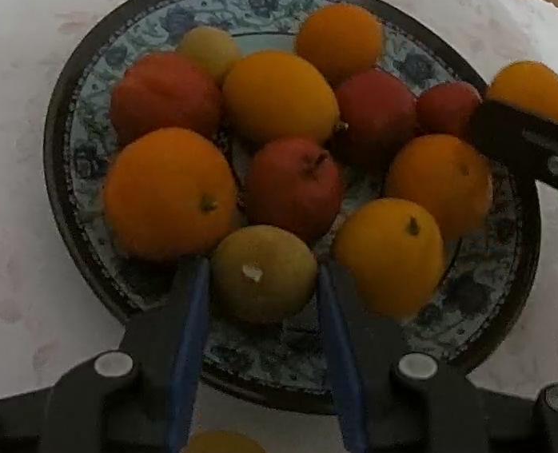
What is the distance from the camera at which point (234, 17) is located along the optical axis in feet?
0.615

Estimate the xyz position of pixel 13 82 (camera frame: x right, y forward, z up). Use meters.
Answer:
(-0.098, 0.156, 0.050)

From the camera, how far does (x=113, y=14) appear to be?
0.514 ft

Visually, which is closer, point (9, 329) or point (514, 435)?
point (514, 435)

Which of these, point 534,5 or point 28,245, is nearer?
point 28,245

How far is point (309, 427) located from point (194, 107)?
0.320ft

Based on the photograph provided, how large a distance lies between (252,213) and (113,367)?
6.6 centimetres

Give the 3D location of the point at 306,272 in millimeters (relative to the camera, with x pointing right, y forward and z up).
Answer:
(7, 123, -12)

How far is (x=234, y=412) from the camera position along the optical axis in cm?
13.0

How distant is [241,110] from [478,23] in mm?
183

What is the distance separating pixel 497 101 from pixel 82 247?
0.418ft

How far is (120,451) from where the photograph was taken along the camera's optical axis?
0.071 m

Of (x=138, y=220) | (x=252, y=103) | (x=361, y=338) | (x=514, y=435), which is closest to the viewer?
(x=514, y=435)

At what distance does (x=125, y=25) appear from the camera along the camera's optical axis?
0.160 metres

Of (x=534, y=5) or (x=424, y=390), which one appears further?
(x=534, y=5)

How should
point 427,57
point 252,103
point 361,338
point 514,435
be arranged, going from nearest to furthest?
point 514,435 < point 361,338 < point 252,103 < point 427,57

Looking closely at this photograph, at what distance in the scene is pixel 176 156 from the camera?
0.117 m

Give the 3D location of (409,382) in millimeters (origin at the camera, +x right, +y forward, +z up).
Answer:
(22, 79, -27)

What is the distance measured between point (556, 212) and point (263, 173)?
0.144 meters

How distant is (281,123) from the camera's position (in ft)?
0.477

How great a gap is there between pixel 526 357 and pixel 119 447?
147mm

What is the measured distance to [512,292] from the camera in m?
0.151

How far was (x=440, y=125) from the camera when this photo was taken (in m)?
0.159
